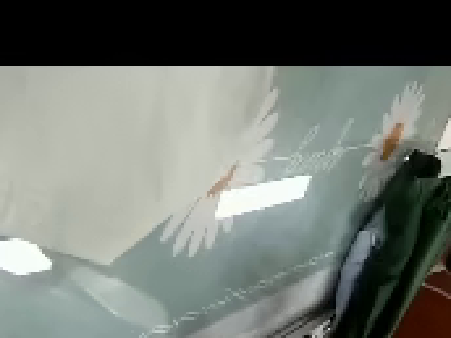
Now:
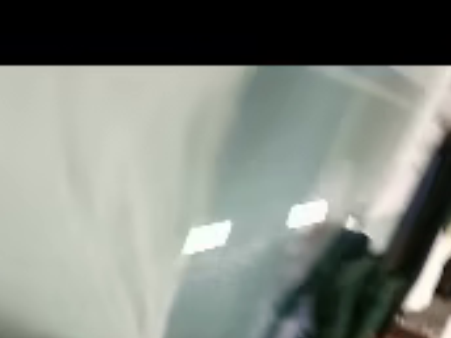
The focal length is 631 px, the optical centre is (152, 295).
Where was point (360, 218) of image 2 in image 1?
[433, 146]
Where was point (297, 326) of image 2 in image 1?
[370, 236]
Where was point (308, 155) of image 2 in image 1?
[383, 82]
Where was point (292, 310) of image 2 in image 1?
[366, 222]
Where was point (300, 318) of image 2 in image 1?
[373, 229]
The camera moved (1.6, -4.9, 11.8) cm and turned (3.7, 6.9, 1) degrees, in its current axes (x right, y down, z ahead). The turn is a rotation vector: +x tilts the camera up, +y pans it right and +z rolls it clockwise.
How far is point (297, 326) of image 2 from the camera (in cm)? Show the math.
Match in image 1: (370, 236)
Lens distortion: small
With the camera's turn undone = (370, 236) rotated by (-3.7, -6.9, -1) degrees = (287, 275)
Shift in y = 275 - 326 = -51 px
Pixels from centre = 275 - 295 = -20 px
Depth = (focal length * move down - pixels from centre * move ahead) / shift = (631 * (-4.9) - (-20) * 11.8) / (-51) = (-3091.9 - (-236)) / (-51) = -2855.9 / (-51) = 56.0 cm
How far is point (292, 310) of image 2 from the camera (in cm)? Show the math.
Match in image 1: (366, 222)
Lens distortion: small
With the camera's turn undone = (366, 222) rotated by (-3.7, -6.9, -1) degrees = (282, 262)
Shift in y = 262 - 310 = -48 px
Pixels from centre = 262 - 295 = -33 px
Depth = (focal length * move down - pixels from centre * move ahead) / shift = (631 * (-4.9) - (-33) * 11.8) / (-48) = (-3091.9 - (-389.4)) / (-48) = -2702.5 / (-48) = 56.3 cm
